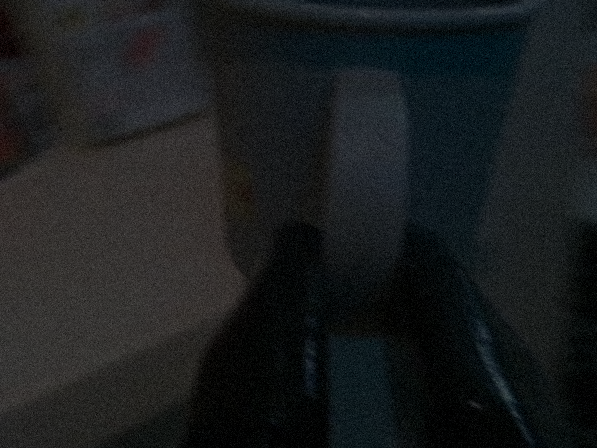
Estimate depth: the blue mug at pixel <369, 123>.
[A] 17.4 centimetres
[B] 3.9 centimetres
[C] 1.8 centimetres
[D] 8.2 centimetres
[D]

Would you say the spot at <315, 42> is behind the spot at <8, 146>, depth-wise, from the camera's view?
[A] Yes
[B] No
[B]

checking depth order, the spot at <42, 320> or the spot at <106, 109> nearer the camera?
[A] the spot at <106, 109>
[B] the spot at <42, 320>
[B]

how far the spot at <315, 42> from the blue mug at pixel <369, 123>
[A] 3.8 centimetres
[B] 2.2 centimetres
[B]

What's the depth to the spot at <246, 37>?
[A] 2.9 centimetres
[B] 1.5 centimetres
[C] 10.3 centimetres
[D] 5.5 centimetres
[C]

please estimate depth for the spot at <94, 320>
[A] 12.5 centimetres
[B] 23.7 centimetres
[B]

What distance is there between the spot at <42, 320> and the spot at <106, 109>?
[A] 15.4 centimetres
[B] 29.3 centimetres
[B]

